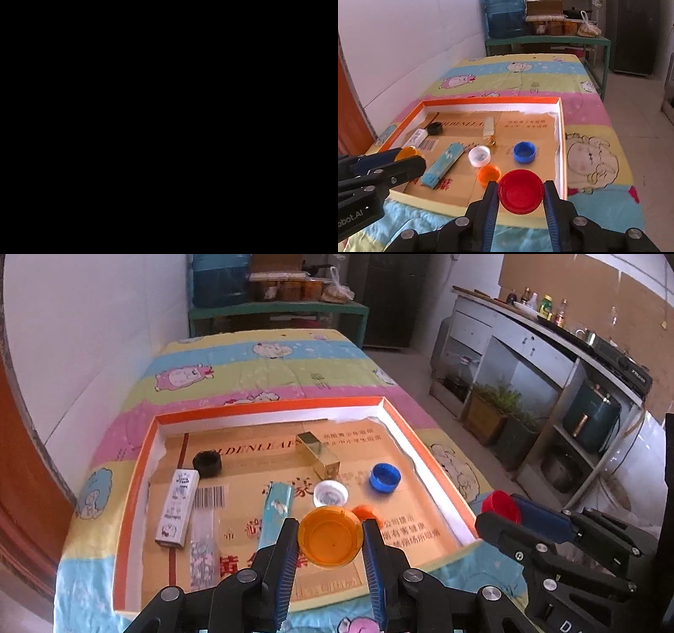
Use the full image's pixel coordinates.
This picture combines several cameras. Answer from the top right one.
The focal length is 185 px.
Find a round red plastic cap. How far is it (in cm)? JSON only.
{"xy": [521, 193], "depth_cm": 12.1}
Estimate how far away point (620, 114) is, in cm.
124.2
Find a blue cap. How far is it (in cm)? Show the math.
Pixel: (524, 151)
Edges: (512, 153), (535, 153)
Size in pixels = 535 - 512 = 23 px
Real size ≈ 3.2 cm
Depth = focal length × real size / size in pixels = 185 × 3.2 / 23 = 25.7 cm
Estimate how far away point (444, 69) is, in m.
0.63
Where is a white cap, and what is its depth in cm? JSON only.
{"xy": [479, 156], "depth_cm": 25.2}
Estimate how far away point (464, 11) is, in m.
0.72
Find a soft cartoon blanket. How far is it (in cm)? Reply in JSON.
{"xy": [524, 73], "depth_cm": 52.7}
